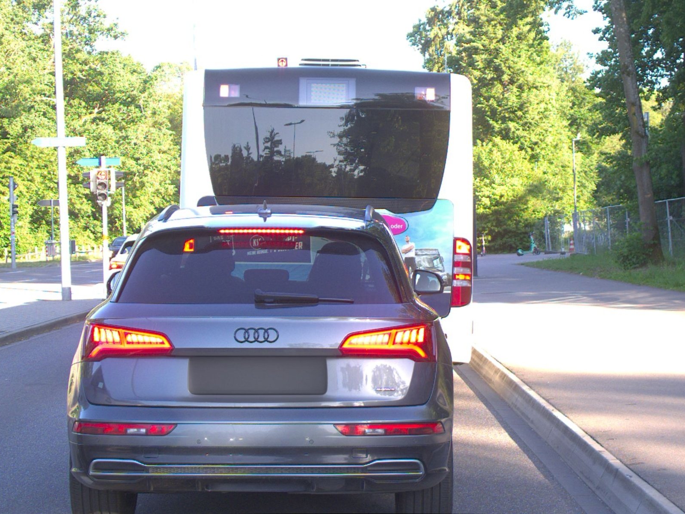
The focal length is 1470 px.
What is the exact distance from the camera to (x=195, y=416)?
6.51 metres

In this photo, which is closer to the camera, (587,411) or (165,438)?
(165,438)

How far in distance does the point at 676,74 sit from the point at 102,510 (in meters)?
48.7

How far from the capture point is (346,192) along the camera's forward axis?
12.4 m

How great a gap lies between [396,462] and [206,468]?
0.85 m

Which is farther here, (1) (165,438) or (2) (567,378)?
(2) (567,378)

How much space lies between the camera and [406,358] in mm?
6655

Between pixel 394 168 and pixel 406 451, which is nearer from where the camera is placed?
pixel 406 451

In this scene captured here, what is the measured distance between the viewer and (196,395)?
655 cm

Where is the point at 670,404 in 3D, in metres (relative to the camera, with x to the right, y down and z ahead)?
(2.49, 1.11, 11.13)

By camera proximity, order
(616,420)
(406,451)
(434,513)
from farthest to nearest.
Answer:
(616,420) → (434,513) → (406,451)

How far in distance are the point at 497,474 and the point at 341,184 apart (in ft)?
12.2

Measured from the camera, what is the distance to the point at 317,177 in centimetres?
1226

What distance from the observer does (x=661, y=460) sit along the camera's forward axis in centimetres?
871

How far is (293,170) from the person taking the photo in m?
12.4

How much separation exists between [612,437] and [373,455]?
344 centimetres

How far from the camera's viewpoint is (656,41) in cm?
4889

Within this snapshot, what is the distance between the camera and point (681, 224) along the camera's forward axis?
44.1 meters

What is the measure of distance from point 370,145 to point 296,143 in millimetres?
631

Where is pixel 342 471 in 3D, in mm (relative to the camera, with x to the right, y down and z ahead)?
(-2, 933, 6431)

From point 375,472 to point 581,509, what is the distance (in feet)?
6.71

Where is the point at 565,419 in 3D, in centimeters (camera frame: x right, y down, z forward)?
(160, 116, 1055)

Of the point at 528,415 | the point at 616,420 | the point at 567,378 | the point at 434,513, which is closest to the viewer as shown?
the point at 434,513
